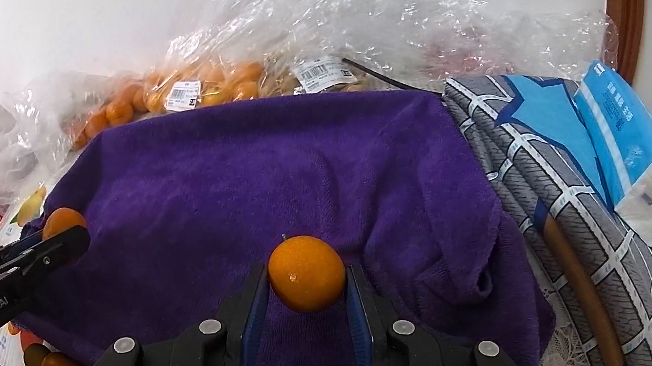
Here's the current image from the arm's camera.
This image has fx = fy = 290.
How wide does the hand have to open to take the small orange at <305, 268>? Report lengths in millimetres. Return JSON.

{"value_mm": 29}

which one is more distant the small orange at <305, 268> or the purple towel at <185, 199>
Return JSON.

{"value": "purple towel"}

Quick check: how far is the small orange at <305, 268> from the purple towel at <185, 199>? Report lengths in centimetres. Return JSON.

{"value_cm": 13.2}

